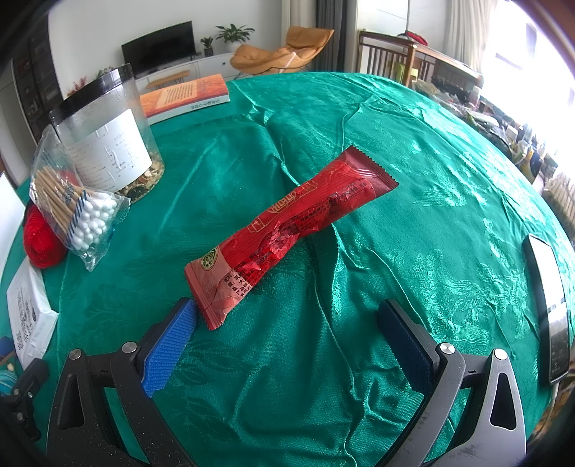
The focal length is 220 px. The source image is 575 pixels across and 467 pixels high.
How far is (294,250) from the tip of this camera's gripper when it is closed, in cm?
3.0

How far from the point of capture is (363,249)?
136 millimetres

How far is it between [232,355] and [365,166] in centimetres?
13.1

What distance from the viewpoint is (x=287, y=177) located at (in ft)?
0.567

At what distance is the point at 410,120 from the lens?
0.271 meters

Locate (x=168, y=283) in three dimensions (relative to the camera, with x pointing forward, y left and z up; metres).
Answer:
(0.124, 0.073, -0.029)

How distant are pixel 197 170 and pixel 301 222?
0.130m

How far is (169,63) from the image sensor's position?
1.756 metres

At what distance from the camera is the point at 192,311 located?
4.09 inches

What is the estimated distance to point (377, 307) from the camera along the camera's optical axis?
0.369 ft

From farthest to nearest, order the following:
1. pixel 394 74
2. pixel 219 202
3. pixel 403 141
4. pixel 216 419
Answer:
1. pixel 394 74
2. pixel 403 141
3. pixel 219 202
4. pixel 216 419

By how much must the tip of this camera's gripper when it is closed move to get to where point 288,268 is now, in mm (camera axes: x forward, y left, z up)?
(1, -1, 18)

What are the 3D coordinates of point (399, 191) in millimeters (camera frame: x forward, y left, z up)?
(171, -100, 40)

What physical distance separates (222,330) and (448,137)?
0.383m

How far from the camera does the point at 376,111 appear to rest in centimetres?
28.3

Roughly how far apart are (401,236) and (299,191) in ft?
0.267

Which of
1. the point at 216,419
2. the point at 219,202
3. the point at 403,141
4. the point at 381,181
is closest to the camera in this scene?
the point at 216,419

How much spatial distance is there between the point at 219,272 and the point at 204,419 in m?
0.079

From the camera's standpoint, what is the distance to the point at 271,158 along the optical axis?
0.633 ft

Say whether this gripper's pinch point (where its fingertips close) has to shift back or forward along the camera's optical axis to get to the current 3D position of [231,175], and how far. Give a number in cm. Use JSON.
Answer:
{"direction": "forward", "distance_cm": 5.6}

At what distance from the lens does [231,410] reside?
0.269ft

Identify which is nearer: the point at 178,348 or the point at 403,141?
the point at 178,348

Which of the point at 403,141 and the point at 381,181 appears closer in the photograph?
the point at 381,181

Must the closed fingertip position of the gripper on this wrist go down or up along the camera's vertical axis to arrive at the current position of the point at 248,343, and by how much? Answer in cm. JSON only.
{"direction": "down", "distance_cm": 1.8}

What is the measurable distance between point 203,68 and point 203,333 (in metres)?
2.820

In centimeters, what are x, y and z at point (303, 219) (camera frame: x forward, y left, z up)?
(11.7, -1.0, 0.9)

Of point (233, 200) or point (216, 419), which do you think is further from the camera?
point (233, 200)
